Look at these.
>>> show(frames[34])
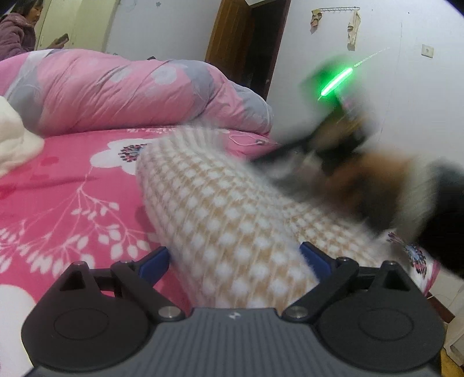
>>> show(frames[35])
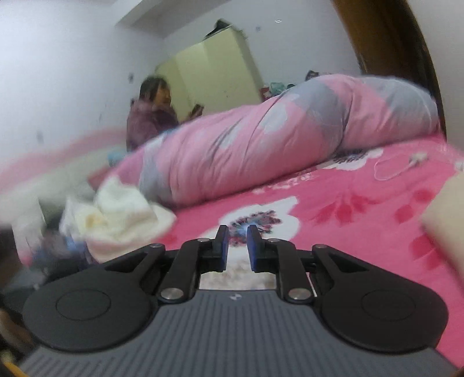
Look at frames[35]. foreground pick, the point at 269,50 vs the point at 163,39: The point at 269,50.
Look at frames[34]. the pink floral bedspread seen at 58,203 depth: 8.8 in.
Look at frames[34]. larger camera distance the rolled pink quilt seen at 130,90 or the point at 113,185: The rolled pink quilt seen at 130,90.
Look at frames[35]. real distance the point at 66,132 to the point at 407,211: 82.3 in.
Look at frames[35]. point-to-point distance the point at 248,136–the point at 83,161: 58.3 in.
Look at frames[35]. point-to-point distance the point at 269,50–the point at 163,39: 64.1 in.
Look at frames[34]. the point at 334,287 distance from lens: 3.0 in.
